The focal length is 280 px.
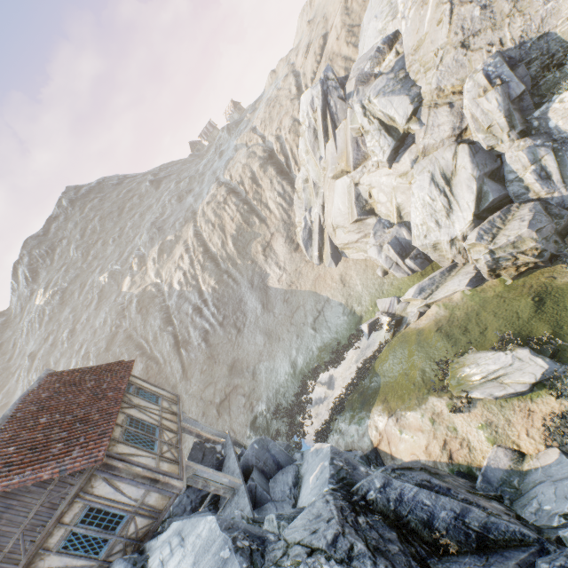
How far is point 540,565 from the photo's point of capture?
15.1ft

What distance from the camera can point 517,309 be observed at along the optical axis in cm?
1277

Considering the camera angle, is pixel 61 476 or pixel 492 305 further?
pixel 492 305

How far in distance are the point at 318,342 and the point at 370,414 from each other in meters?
9.02

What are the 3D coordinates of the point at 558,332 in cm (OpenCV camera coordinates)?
(1061, 187, 1097)

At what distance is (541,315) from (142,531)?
1719 centimetres

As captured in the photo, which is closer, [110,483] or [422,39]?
[110,483]

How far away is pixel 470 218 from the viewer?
15.3 m

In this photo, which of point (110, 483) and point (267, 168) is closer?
point (110, 483)

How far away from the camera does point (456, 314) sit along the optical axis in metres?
15.3

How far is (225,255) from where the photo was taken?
1570 inches

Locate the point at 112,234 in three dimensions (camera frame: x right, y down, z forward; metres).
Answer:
(-47.47, -13.61, 78.50)

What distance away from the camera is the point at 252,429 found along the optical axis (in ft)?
80.6

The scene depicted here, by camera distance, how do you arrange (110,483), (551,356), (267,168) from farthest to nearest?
(267,168), (551,356), (110,483)

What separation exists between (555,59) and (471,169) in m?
5.11

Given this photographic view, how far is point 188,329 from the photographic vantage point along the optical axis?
37.1m

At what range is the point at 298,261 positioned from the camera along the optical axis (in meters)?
31.5

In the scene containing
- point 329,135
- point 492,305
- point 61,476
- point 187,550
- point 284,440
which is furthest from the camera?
point 329,135

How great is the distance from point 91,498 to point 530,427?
1444cm

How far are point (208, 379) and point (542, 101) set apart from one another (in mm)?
33702

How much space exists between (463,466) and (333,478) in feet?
16.3

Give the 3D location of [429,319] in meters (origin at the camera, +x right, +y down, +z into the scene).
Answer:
(8.56, 2.12, 16.75)

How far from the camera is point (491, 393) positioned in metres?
11.2
